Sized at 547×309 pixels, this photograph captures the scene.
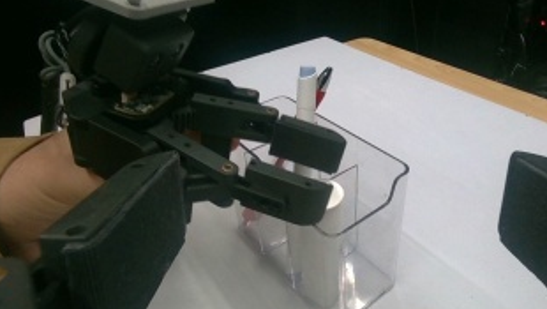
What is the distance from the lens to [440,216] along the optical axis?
31.6 cm

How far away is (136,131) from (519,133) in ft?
1.315

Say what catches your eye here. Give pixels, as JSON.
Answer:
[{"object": "clear holder", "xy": [369, 198]}]

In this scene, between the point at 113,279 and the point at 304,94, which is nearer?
the point at 113,279

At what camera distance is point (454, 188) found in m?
0.343

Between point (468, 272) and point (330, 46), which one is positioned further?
point (330, 46)

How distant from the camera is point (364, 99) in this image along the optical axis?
50.5 centimetres

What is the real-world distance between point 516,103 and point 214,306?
46.5 centimetres

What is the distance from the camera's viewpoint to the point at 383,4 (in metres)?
1.483

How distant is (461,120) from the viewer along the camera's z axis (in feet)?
1.430

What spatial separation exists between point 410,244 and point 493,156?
0.158 m

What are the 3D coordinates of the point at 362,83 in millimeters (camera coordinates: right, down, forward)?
(130, -103, 547)

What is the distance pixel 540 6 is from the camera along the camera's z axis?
1.783 metres

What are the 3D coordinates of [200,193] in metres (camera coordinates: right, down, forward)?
(-0.031, 0.017, 0.170)

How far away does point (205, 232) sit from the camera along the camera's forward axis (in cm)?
32.9

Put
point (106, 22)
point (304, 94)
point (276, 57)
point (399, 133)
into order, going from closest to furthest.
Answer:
point (106, 22) < point (304, 94) < point (399, 133) < point (276, 57)

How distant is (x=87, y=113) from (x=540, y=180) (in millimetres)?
177

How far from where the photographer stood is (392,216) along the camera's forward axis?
21.8 centimetres
